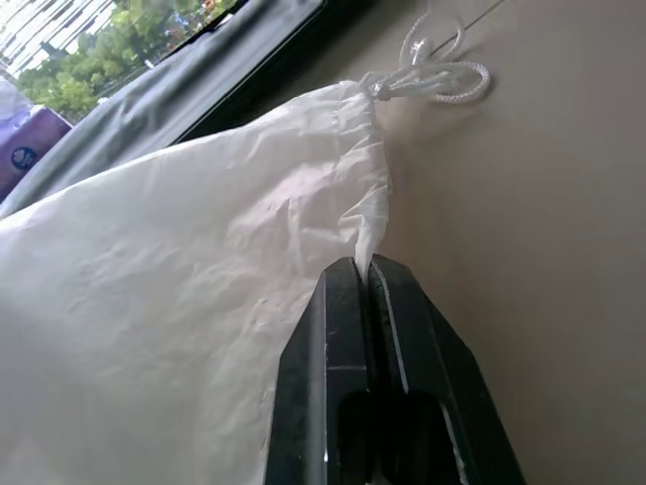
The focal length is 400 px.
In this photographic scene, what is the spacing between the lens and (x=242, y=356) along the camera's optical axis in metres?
0.103

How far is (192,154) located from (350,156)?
0.061 meters

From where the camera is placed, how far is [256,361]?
0.101 m

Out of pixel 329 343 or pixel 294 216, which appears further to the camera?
pixel 294 216

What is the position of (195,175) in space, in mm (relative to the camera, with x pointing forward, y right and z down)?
(141, -46, -26)

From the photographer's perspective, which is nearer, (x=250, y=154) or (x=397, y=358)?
(x=397, y=358)

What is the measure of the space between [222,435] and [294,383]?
0.043 m

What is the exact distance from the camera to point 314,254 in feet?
0.359

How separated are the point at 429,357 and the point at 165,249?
9.8cm

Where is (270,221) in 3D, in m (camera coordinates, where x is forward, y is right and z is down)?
(0.124, -0.017, -0.008)

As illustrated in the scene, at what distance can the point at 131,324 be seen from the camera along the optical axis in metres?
0.118

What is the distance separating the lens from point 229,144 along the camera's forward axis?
0.143 m

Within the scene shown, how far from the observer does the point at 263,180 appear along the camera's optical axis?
13.6 cm

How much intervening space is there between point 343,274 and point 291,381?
1.08 inches

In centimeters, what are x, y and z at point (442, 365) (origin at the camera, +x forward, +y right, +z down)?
(6.2, 1.8, 1.8)

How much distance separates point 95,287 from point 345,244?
85mm

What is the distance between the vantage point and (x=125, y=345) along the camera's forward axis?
0.115 m

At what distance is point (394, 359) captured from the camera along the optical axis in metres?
0.063

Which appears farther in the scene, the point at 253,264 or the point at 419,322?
the point at 253,264

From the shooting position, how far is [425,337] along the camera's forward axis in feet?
0.217

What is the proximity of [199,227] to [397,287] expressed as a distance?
0.265 feet
